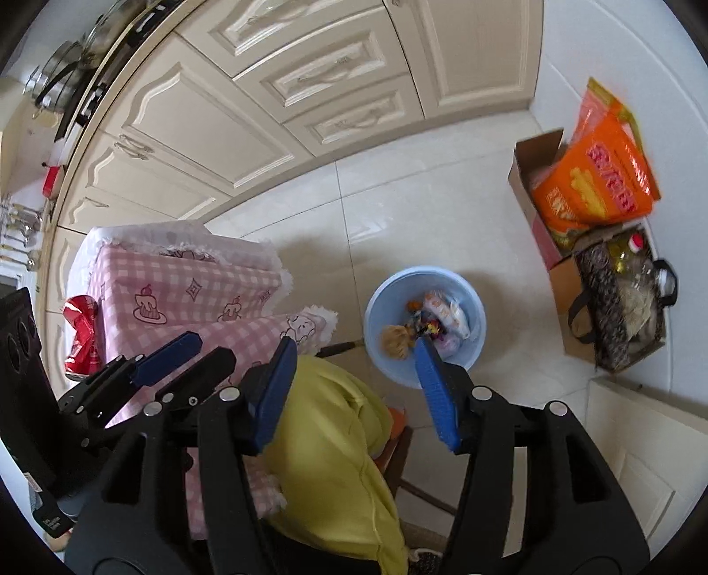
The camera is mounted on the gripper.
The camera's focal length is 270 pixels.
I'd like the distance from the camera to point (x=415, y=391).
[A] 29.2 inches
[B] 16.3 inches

A

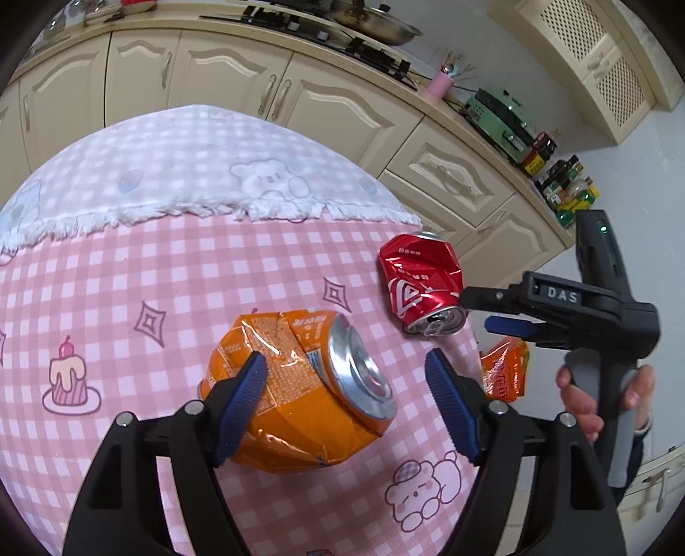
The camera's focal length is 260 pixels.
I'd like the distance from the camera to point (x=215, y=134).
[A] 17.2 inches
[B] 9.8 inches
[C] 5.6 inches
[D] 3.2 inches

B

